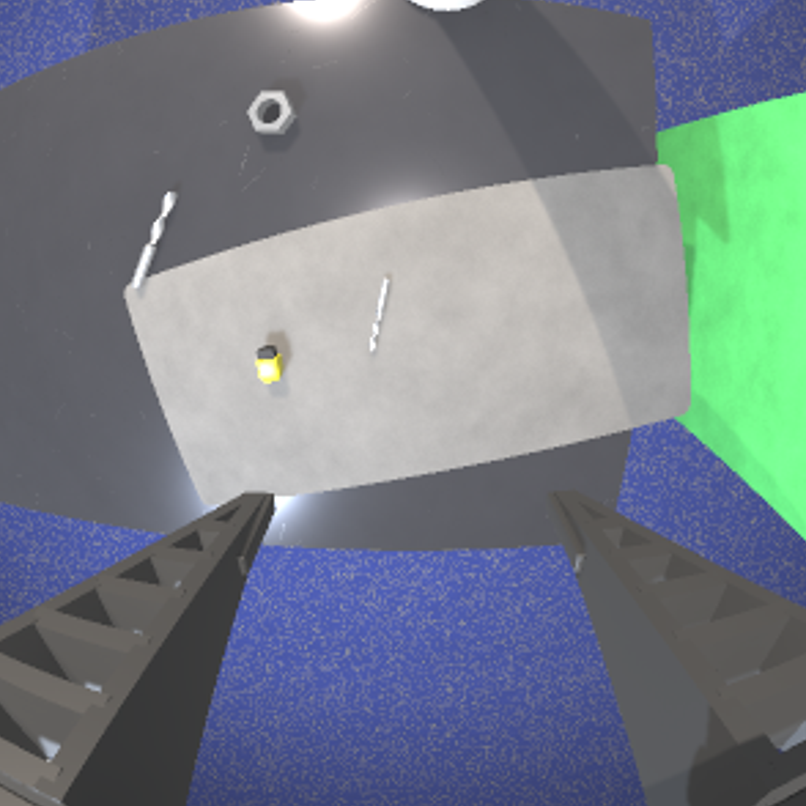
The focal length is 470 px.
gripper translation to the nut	11.8 centimeters to the left, 16.2 centimeters up and 28.6 centimeters forward
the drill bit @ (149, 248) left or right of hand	Left
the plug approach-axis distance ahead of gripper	28.1 centimeters
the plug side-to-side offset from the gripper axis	11.6 centimeters to the left
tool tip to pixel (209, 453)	39.1 centimeters
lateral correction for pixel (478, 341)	Right
